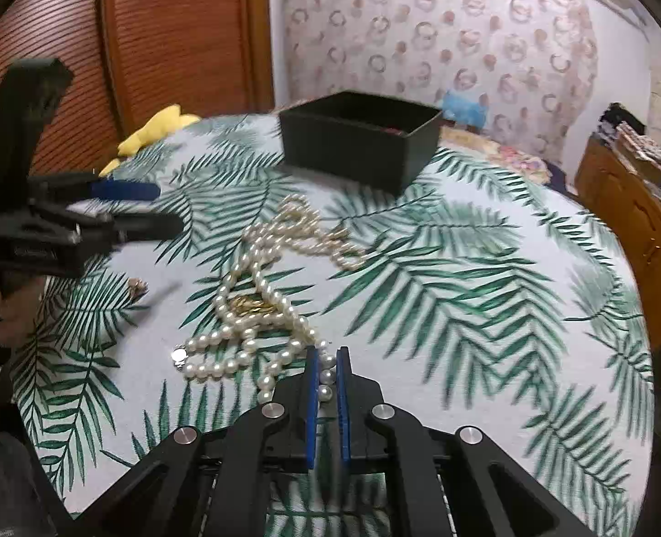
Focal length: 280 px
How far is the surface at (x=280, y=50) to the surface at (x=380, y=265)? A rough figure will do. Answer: 97 in
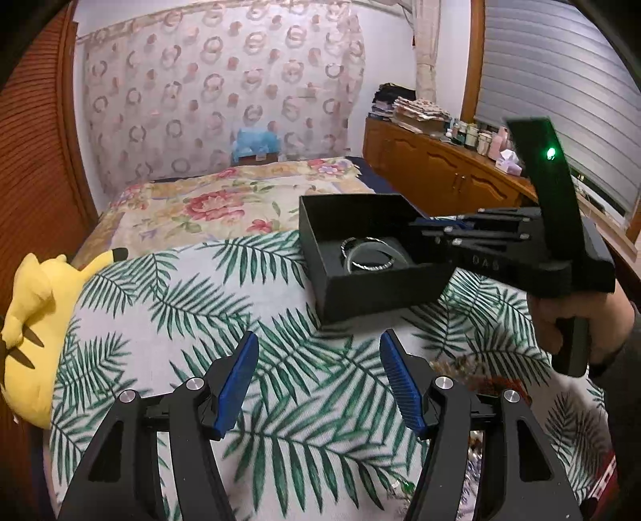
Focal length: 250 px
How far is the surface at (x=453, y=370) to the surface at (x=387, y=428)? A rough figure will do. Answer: 3 in
